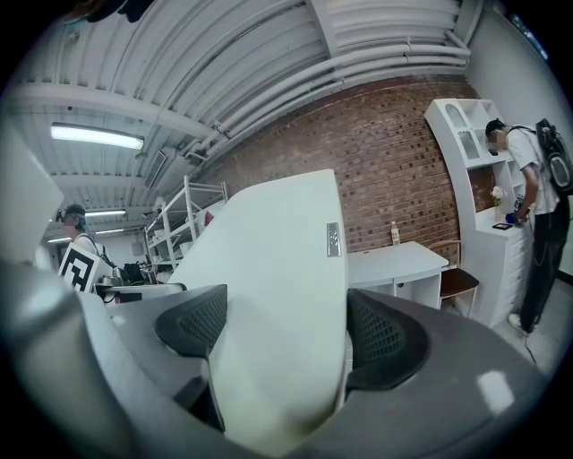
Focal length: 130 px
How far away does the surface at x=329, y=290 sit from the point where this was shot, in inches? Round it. 3 inches
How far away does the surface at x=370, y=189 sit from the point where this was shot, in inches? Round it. 46 inches
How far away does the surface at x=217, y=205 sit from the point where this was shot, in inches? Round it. 46 inches
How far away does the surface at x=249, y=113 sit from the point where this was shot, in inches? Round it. 55 inches
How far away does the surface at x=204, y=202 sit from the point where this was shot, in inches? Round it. 82 inches
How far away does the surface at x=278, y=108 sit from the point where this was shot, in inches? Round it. 51 inches
